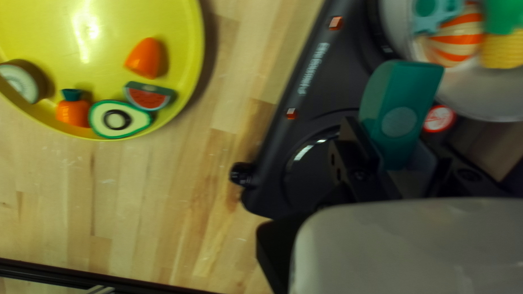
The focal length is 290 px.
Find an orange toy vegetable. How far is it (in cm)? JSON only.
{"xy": [142, 62], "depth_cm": 31.1}
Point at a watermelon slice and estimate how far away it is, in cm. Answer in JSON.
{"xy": [149, 97], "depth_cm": 33.3}
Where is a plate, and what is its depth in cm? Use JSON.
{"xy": [77, 36], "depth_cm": 31.8}
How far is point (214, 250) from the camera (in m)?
0.493
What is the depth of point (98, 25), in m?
0.314
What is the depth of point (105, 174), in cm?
41.3
